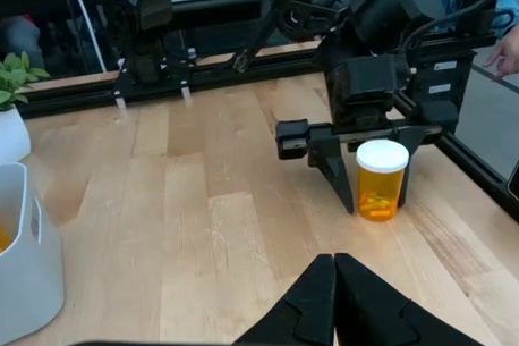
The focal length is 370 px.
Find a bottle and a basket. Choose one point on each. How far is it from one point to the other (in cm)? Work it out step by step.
Bottle: pixel (382, 179), depth ≈ 32.4 cm
Basket: pixel (35, 271), depth ≈ 26.4 cm
Difference across the image ≈ 27.6 cm
Depth difference = 32.4 − 26.4 = 6.0 cm
Distance = √(difference across the image² + depth difference²) = √(27.6² + 6.0²) = 28.2 cm
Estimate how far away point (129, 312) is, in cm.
29.0
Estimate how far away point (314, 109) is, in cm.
54.8
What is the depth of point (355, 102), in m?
0.354
